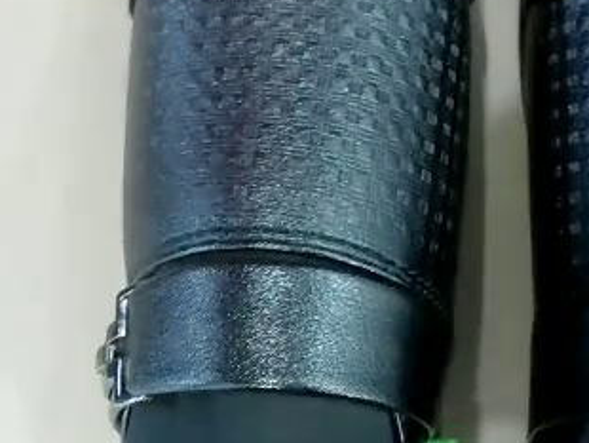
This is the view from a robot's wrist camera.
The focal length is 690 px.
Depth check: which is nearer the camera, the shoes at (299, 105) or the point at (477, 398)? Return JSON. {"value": "shoes at (299, 105)"}
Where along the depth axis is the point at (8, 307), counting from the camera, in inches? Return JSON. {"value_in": 9.0}
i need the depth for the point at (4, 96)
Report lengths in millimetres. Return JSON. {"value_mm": 206}
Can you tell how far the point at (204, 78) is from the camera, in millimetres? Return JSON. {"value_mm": 130}
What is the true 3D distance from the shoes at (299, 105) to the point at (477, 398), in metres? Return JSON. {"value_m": 0.120}
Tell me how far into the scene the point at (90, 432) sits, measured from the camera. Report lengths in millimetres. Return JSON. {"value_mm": 235}
